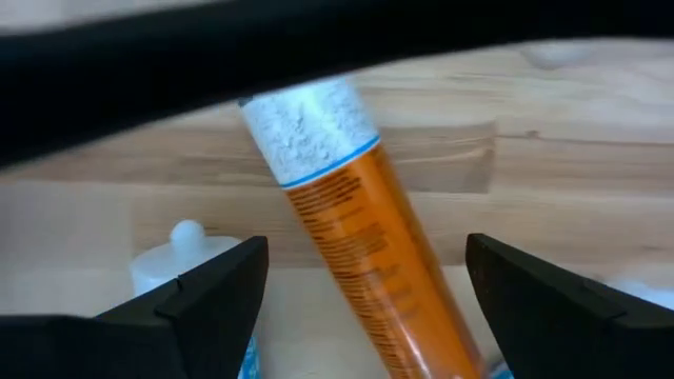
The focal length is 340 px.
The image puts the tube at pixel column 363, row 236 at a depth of 141 mm.
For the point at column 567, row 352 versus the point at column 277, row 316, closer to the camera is the point at column 567, row 352.
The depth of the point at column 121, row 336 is 46 mm.
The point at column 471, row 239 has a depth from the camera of 105 mm.
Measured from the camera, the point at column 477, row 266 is 99 mm away.
